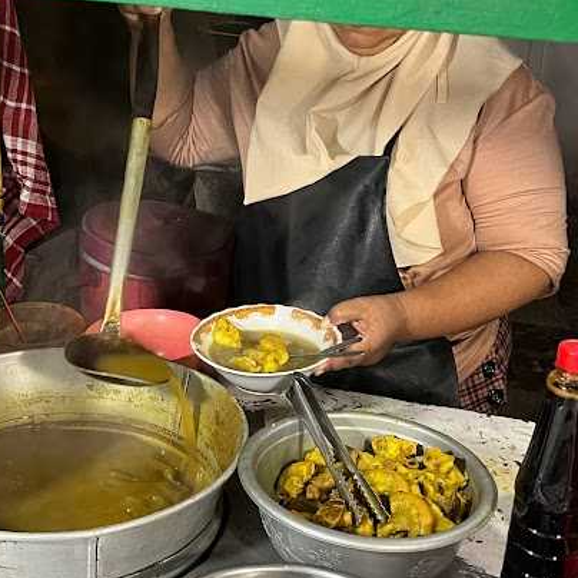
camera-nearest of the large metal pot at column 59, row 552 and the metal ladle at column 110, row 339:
the large metal pot
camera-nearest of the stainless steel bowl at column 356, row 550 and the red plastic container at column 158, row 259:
the stainless steel bowl
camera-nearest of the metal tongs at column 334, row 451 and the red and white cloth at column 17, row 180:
the metal tongs
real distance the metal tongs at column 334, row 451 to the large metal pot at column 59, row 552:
338mm
